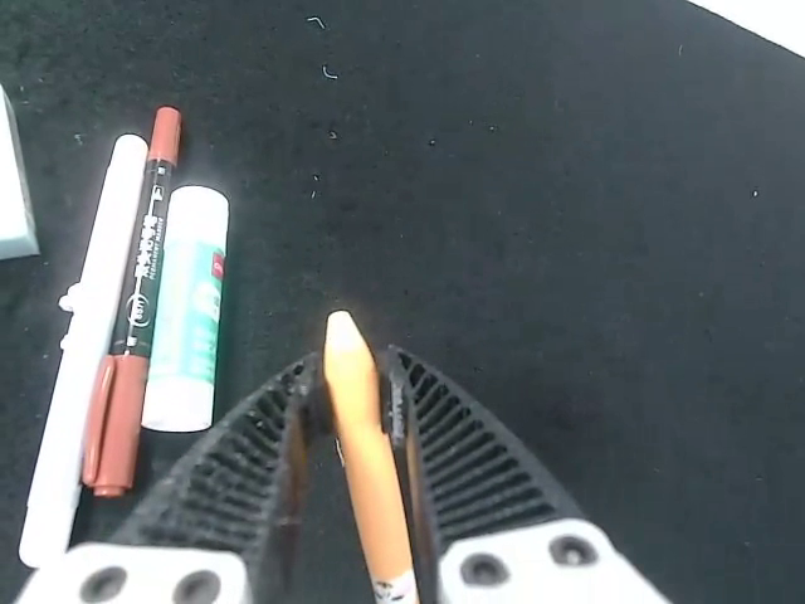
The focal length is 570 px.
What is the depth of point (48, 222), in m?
0.193
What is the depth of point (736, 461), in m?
0.238
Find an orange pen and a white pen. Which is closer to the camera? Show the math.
Orange pen: pixel (359, 427), depth ≈ 12.8 cm
White pen: pixel (82, 364), depth ≈ 16.8 cm
Compare the depths: 12.8 < 16.8
Closer to the camera: orange pen
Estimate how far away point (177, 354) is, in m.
0.171
